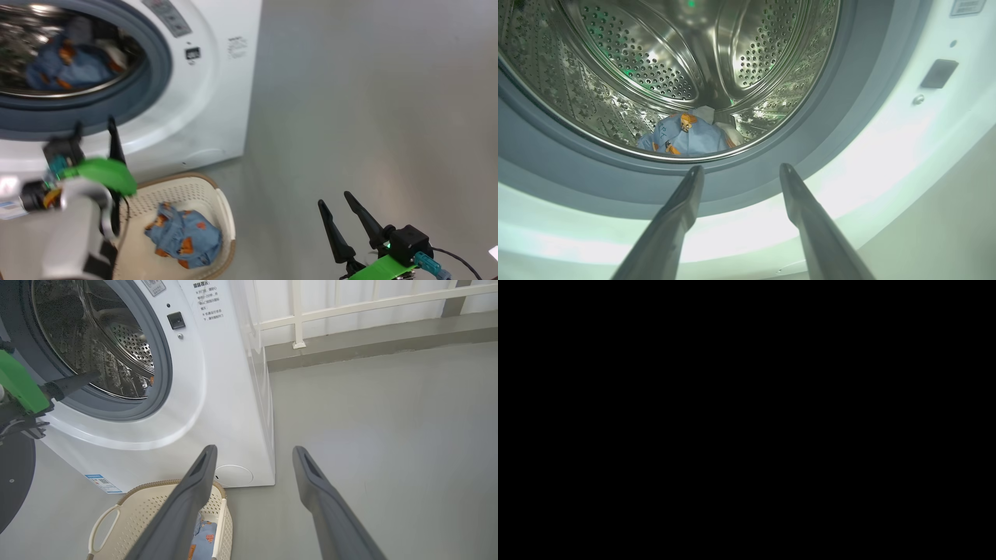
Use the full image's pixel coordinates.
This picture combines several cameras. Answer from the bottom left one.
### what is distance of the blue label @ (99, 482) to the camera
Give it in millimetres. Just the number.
579

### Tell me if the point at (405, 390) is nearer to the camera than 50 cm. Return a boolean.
False

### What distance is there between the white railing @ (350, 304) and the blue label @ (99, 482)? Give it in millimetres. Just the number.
1278

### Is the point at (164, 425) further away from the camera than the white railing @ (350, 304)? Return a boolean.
False

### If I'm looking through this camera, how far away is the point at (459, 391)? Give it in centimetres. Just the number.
63.9

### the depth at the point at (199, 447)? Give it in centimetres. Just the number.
43.4

